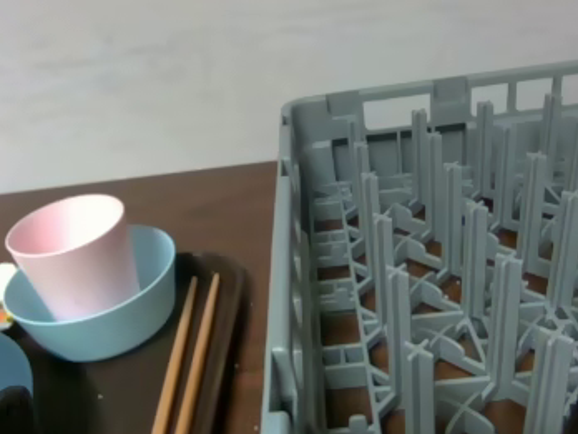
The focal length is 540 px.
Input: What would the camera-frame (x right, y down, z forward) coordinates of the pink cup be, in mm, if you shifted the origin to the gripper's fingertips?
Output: (-143, -17, 230)
